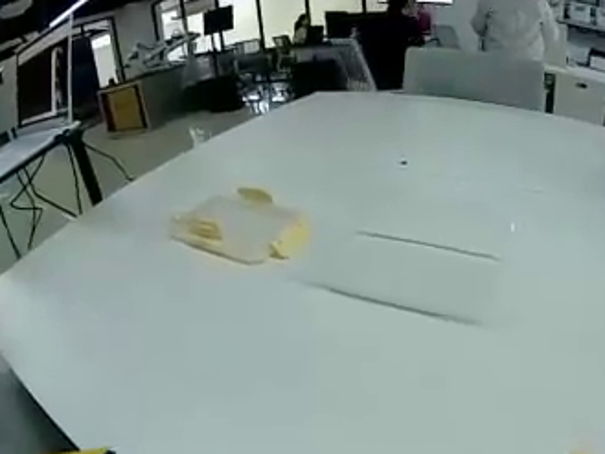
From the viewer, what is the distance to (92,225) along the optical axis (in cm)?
60.4

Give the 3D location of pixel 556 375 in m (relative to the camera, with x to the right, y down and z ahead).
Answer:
(0.197, 0.112, 0.238)

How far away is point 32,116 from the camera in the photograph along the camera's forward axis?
0.763m

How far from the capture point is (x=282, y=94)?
4.990 meters

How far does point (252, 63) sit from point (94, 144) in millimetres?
2535

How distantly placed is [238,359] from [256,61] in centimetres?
562.0

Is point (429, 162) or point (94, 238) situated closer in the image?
point (94, 238)

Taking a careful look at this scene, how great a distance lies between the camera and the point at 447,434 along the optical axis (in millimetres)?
218

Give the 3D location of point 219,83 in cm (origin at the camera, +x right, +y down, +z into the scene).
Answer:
(-115.4, -199.1, 501.8)

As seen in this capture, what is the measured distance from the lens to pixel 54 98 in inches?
27.17

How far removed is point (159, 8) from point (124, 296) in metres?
7.032

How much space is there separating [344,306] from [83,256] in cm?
40.1

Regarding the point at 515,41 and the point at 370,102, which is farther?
the point at 515,41

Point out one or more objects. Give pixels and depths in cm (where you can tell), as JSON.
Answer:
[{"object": "flat clear rectangle", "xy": [414, 272]}, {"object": "container", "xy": [239, 225], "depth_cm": 48.6}]

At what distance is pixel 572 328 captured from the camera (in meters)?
0.276

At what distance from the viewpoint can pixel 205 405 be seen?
269 millimetres

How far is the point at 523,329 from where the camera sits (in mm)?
287

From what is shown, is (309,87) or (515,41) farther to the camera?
(309,87)
